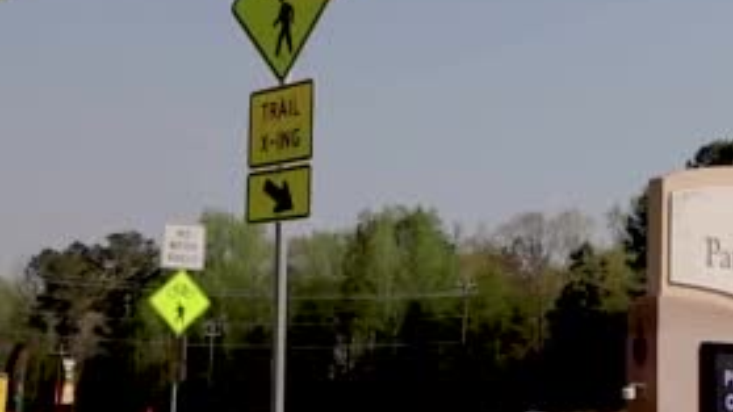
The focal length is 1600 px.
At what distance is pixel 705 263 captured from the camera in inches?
767

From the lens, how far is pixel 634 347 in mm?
19143

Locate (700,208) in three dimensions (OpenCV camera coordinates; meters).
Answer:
(4.09, 0.04, 19.46)

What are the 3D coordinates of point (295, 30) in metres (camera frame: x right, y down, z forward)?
(-0.45, -1.13, 10.34)

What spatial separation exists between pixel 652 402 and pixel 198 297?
34.1 ft

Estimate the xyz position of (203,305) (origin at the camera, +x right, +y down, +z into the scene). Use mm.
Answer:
(-2700, 1655, 27257)

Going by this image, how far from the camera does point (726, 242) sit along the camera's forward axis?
778 inches

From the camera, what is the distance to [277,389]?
9.63m

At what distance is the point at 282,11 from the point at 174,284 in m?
16.9

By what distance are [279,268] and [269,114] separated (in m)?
1.03

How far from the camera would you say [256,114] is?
10.4m

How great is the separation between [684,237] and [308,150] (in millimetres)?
10289

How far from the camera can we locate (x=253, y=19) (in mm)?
10696

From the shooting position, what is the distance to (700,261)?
63.7 feet

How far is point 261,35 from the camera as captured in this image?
10.6 m

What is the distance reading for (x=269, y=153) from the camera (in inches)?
402
